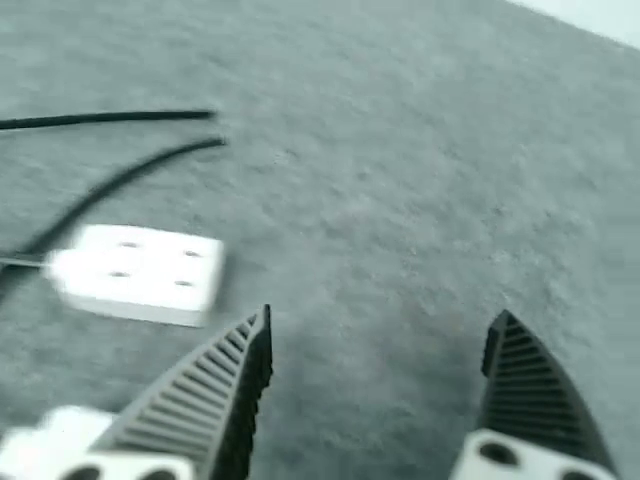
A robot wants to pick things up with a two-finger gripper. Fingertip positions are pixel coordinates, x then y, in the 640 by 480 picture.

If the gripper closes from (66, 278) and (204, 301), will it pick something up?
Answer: No

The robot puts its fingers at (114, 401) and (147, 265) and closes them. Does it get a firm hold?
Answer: No

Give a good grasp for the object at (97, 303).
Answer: [[120, 347], [154, 226]]

